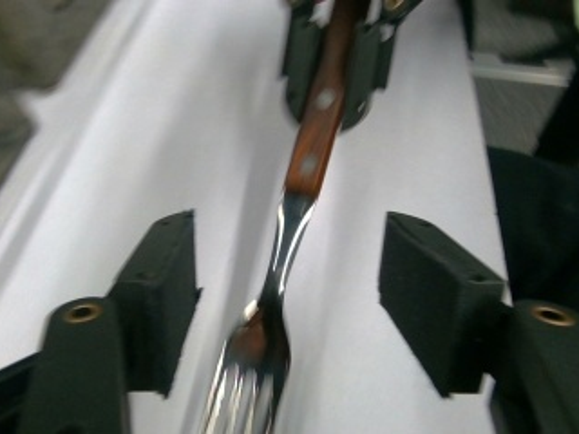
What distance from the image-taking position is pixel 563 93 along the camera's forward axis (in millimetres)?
404

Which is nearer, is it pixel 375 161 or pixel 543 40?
pixel 375 161

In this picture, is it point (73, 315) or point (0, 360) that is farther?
point (0, 360)

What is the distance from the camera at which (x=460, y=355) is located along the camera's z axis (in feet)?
0.246

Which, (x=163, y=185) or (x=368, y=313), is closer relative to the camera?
(x=368, y=313)

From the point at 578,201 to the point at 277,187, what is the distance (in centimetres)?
23.5

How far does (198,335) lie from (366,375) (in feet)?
0.243

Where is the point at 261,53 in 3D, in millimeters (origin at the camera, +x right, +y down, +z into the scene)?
(-20, -112, 268)

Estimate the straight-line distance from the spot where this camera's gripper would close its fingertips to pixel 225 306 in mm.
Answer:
79

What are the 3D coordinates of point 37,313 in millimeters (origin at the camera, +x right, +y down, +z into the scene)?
(-117, 45, 171)

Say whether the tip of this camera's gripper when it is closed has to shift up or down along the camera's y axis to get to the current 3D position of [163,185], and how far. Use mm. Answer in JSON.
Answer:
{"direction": "up", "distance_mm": 25}

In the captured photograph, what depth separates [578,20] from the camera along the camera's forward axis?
129.1 cm

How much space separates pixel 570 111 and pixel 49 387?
0.479 m

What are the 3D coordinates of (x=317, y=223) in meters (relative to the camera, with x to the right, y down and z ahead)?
(0.014, 0.003, 0.204)

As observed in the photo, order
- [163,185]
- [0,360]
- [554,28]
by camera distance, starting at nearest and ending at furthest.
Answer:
[0,360] → [163,185] → [554,28]

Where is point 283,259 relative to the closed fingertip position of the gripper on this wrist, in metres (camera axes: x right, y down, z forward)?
(-0.002, 0.007, 0.021)

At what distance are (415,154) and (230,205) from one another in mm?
109

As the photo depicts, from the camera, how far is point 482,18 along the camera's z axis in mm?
1297

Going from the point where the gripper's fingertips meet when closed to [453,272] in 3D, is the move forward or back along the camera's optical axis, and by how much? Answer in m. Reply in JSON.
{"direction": "back", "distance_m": 0.039}

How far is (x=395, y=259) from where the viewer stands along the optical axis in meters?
0.095

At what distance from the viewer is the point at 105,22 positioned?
0.279m

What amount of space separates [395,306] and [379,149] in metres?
0.150

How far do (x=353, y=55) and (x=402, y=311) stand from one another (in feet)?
0.334

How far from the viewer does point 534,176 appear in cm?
32.4

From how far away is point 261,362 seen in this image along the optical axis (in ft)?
0.427

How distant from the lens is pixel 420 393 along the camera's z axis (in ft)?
0.545

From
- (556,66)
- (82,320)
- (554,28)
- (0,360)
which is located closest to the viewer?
(82,320)
